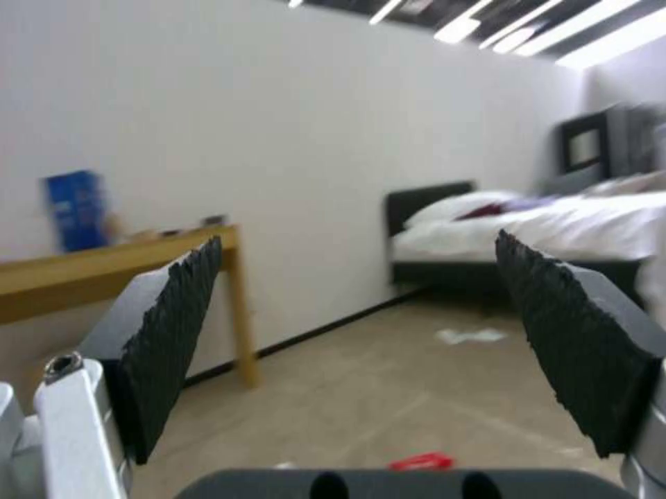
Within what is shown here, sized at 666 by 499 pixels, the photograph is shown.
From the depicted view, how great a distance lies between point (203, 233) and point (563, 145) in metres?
5.076

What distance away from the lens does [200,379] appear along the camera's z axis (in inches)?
91.04

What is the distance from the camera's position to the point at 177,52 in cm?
225.6

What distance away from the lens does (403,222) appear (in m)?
3.246

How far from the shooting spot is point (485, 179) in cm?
404.6

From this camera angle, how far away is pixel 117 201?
6.748ft

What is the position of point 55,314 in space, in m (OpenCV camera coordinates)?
(-1.604, 0.282, 1.919)

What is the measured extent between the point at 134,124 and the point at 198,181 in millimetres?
453

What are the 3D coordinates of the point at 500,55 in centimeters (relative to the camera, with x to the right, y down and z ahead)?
(207.2, -182.7, 418.4)

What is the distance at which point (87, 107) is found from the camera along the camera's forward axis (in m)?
1.979

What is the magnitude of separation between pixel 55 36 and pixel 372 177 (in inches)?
91.85

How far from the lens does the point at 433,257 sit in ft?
9.068

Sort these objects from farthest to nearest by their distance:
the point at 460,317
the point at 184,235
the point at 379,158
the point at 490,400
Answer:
the point at 379,158 → the point at 460,317 → the point at 184,235 → the point at 490,400

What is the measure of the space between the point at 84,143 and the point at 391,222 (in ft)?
7.848

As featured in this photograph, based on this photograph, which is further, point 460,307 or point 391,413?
point 460,307

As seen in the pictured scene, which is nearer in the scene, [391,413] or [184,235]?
[391,413]

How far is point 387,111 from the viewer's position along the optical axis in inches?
128.23

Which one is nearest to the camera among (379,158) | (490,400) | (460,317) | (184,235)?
(490,400)

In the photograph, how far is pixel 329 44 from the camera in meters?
2.931

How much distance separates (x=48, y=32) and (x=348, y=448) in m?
2.324

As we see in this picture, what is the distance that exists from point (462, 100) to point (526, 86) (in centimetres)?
141.8

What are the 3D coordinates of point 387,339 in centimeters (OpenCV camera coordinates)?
(38.0, 48.2, 242.0)

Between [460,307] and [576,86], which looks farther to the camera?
[576,86]
